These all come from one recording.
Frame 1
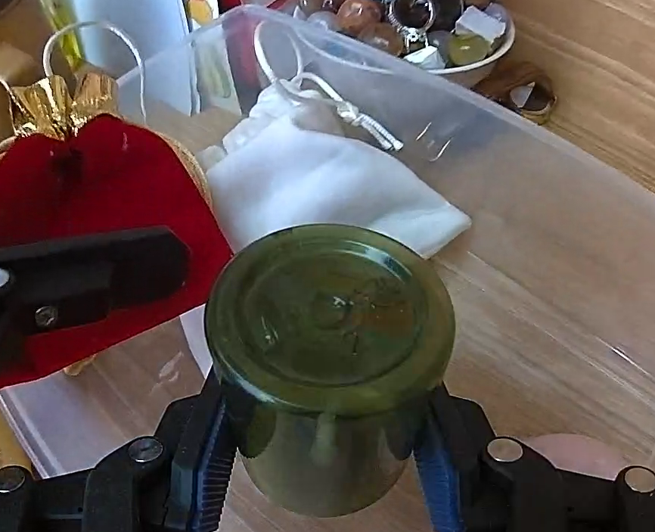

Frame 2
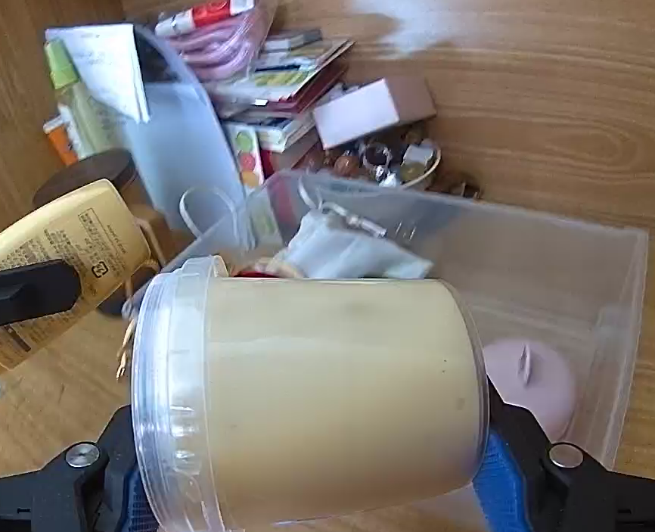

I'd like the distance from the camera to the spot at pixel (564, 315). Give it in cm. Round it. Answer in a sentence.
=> The image puts the spot at pixel (564, 315) at a depth of 27 centimetres.
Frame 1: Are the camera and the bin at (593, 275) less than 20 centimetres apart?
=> yep
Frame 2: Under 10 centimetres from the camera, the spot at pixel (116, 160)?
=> nope
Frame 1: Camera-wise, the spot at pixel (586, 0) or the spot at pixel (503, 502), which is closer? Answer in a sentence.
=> Of the spot at pixel (586, 0) and the spot at pixel (503, 502), the lower depth value goes to the spot at pixel (503, 502).
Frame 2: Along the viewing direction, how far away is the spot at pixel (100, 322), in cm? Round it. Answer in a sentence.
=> Seen from the camera, the spot at pixel (100, 322) lies at a depth of 36 centimetres.
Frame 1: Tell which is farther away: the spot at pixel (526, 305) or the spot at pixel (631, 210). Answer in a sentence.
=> Of the spot at pixel (526, 305) and the spot at pixel (631, 210), the one with the larger depth is the spot at pixel (526, 305).
